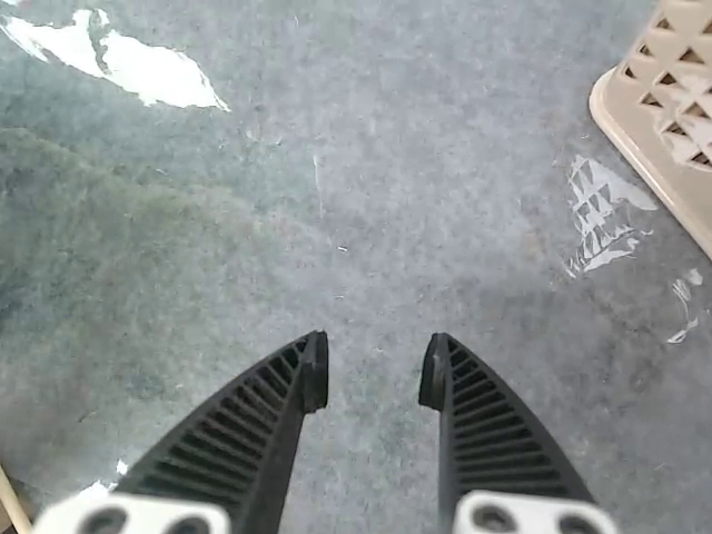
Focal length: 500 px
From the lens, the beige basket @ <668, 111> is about 201mm away.
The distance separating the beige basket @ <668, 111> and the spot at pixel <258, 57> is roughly 198mm.
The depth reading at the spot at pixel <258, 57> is 270mm.
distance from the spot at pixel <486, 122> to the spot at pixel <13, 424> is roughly 273mm
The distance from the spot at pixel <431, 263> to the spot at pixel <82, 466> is 189mm.
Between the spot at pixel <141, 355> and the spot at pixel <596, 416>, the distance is 211mm.
